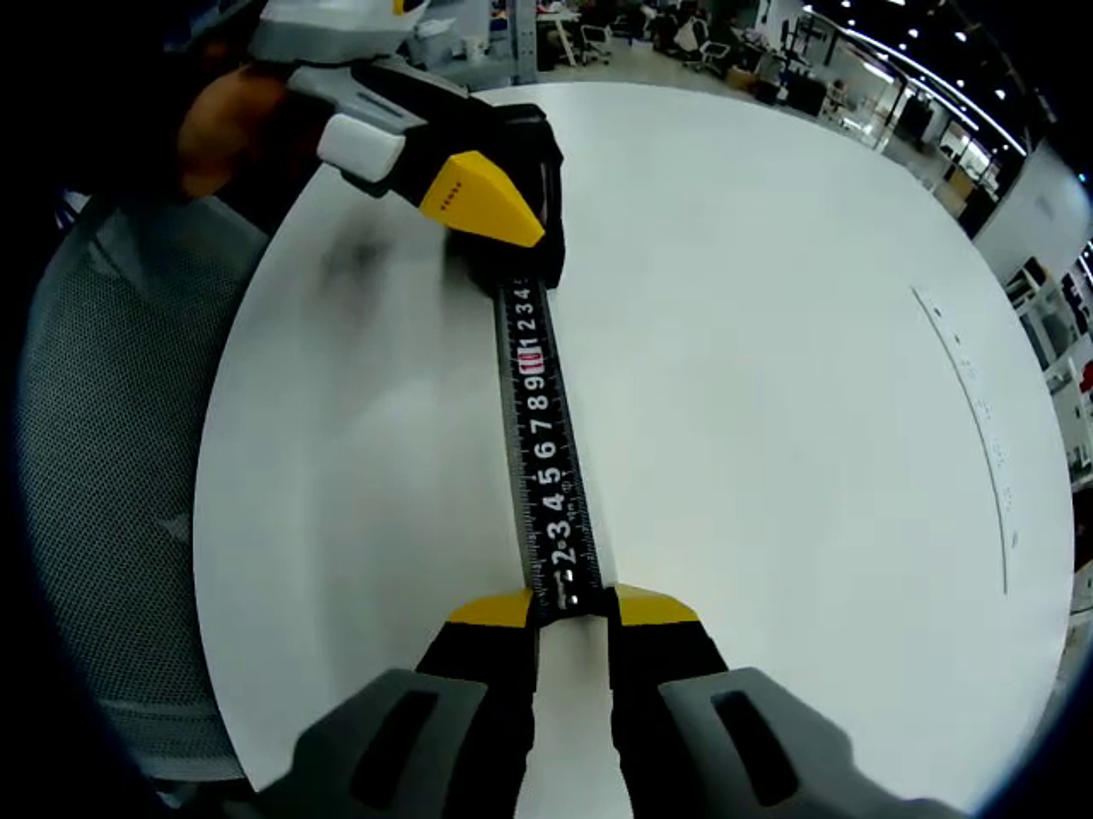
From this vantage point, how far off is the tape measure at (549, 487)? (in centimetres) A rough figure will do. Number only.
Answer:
13
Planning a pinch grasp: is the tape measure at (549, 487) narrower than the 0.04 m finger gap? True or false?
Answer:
true
